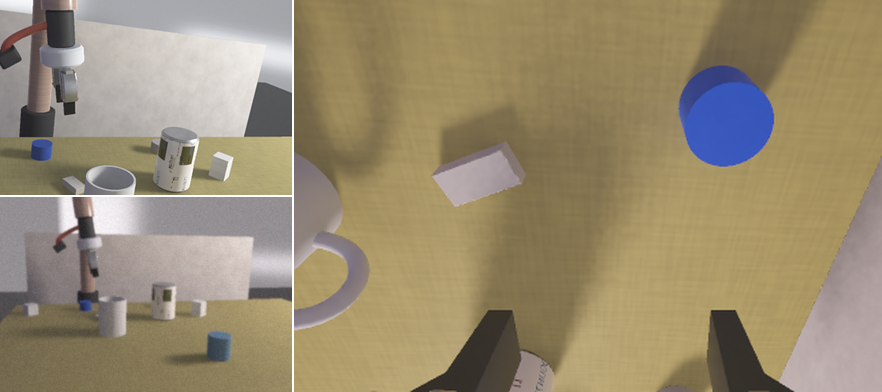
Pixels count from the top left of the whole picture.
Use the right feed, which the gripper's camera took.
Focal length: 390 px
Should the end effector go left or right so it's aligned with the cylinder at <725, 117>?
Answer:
Right!
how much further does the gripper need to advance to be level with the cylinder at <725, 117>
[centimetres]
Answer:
Close to 9.2 cm.
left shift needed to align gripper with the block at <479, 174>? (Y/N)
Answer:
Y.
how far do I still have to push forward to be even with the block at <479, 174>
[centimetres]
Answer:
Around 11.2 cm to go.
